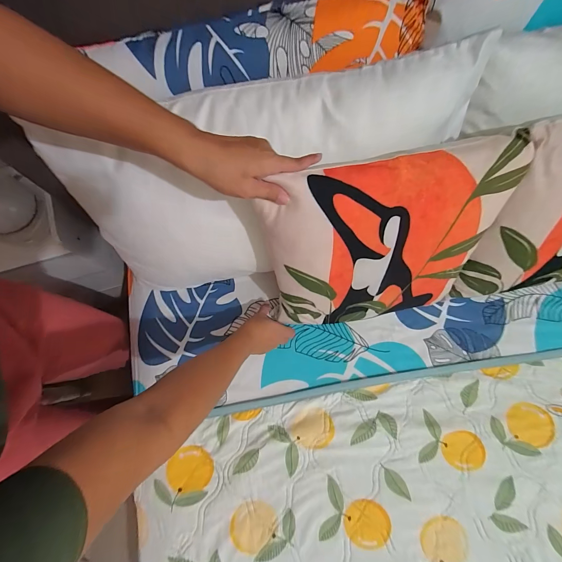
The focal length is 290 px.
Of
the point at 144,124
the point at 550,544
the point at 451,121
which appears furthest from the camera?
the point at 550,544

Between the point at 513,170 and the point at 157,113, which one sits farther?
the point at 513,170

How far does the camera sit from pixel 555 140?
36.8cm

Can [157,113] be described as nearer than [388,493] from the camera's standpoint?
Yes

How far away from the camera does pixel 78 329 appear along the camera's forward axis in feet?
1.889

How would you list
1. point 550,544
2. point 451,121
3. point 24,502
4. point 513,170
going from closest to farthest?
point 24,502
point 513,170
point 451,121
point 550,544

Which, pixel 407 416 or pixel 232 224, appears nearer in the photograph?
pixel 232 224

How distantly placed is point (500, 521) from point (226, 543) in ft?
1.700

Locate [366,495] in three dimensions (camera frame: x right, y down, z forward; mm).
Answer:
(166, 418, 558)

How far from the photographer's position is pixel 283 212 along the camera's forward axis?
1.214 feet

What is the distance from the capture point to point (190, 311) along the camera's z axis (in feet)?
2.168

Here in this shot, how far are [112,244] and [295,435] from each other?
0.506m

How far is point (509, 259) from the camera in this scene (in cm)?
50.4

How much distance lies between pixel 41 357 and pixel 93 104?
44.4cm

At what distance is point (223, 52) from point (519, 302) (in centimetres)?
77.8

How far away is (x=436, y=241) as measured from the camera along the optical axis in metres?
0.410

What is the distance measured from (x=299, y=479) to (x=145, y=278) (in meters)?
0.515

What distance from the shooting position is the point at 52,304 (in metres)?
0.537

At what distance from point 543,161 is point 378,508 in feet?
2.112

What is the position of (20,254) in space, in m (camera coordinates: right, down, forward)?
(-0.583, -0.059, 0.640)

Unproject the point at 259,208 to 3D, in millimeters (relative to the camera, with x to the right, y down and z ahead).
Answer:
(-28, -93, 369)

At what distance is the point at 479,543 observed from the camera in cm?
53.1

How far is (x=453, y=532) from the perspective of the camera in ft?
1.765
